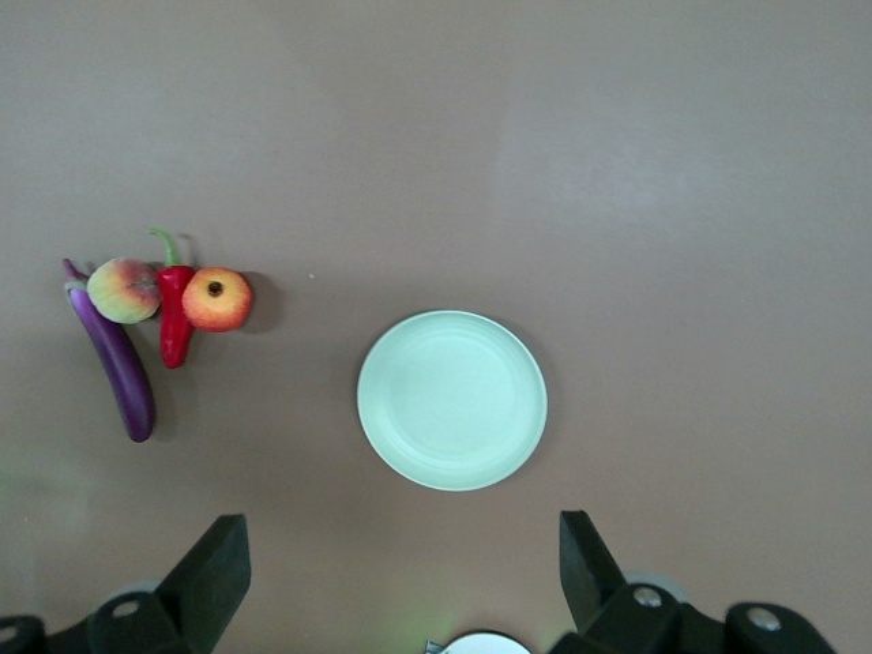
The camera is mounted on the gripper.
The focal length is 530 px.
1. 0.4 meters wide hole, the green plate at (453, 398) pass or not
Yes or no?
Yes.
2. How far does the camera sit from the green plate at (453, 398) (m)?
0.644 meters.
